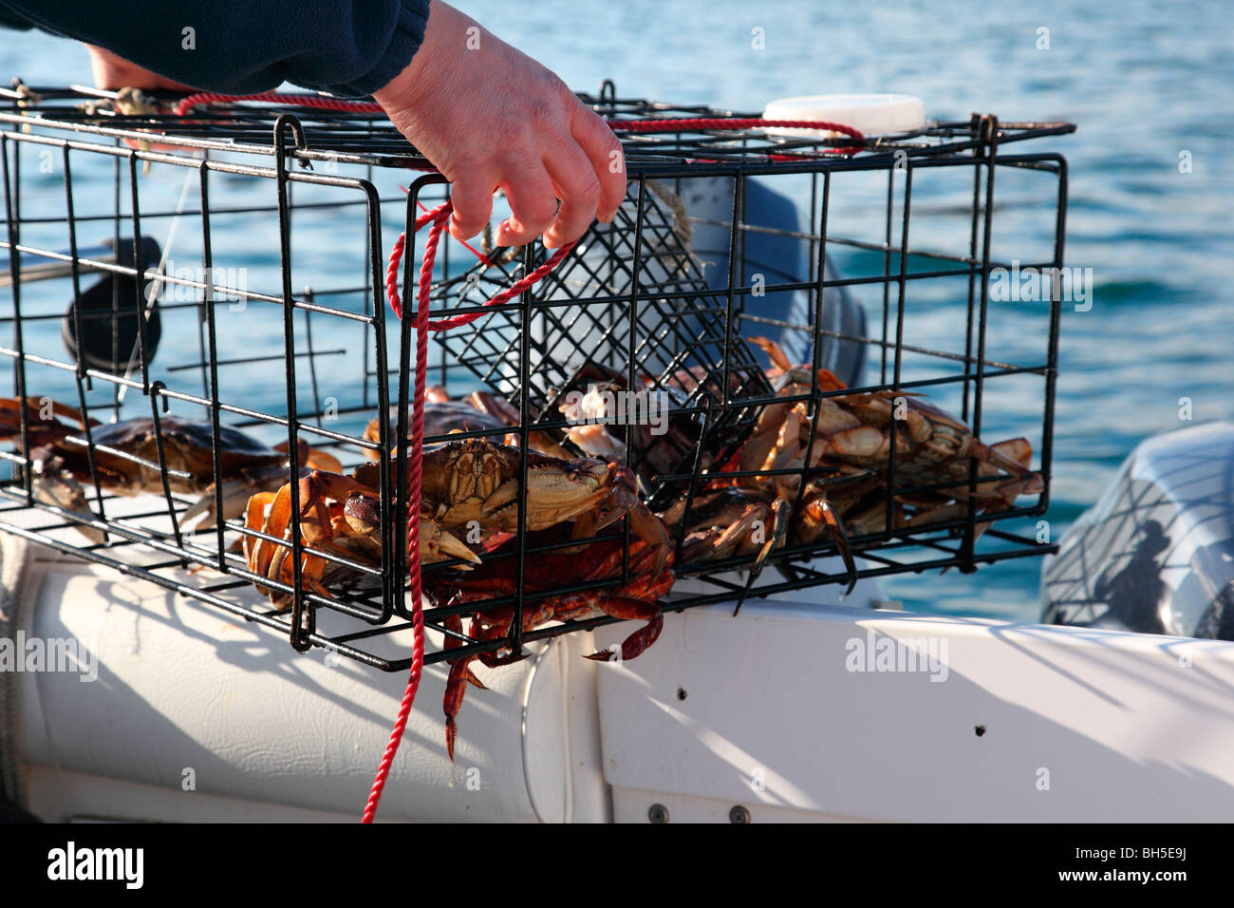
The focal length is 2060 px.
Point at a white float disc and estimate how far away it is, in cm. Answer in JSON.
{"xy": [850, 114], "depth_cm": 154.2}
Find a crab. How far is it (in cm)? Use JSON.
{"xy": [443, 509], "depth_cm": 120.7}
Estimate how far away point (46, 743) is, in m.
1.483
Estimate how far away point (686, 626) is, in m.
1.338
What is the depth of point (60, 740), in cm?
147.7
